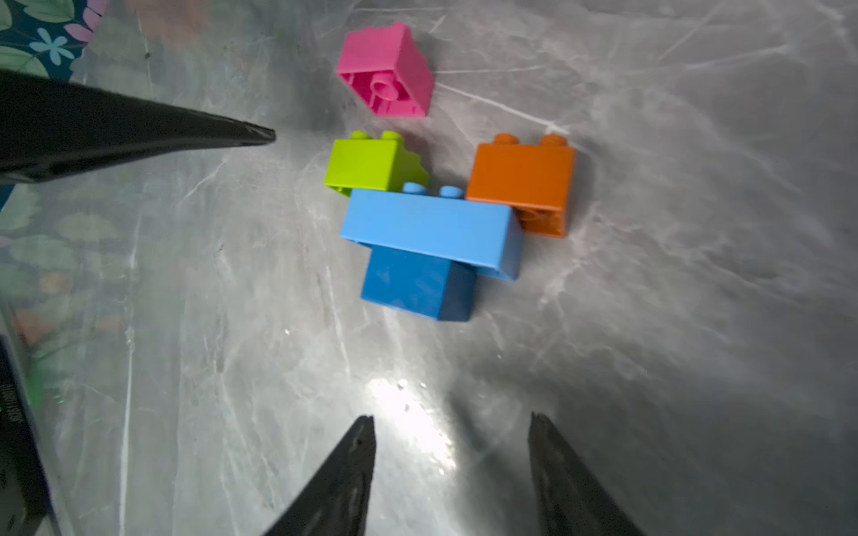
Measured from the fingertips, the dark blue brick seen at 418,283 is 0.045 metres away.
The left/right gap between the gripper fingers and the long light-blue brick seen at 431,227 measures 0.004 metres left.
Distance from the fingertips to the orange brick seen at 522,174: 0.079 metres.
The side of the gripper that the lime brick seen at 366,162 is on is the left.
